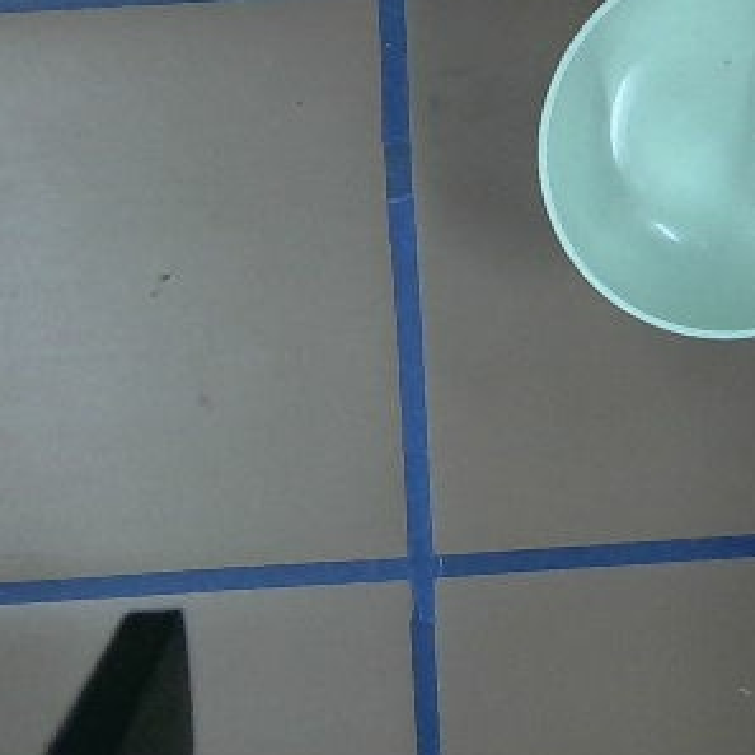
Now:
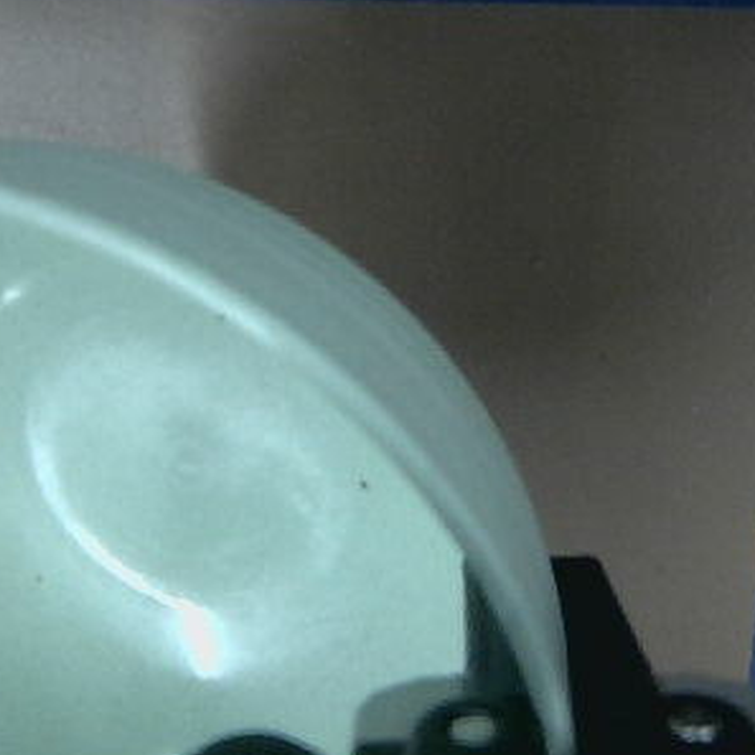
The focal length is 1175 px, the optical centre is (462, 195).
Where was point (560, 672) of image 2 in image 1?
on the gripper
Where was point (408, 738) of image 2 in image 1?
on the gripper
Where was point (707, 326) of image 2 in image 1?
out of view
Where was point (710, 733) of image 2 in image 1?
on the gripper
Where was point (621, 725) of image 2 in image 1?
on the gripper
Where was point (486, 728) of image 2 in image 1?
on the gripper
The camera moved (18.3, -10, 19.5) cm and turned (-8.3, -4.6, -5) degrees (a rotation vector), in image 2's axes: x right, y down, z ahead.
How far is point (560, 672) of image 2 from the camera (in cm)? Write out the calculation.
Match in image 1: it moves with the camera, so can't triangulate
Depth ≈ 11.9 cm
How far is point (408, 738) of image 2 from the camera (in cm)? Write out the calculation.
Match in image 1: it moves with the camera, so can't triangulate
Depth ≈ 11.3 cm
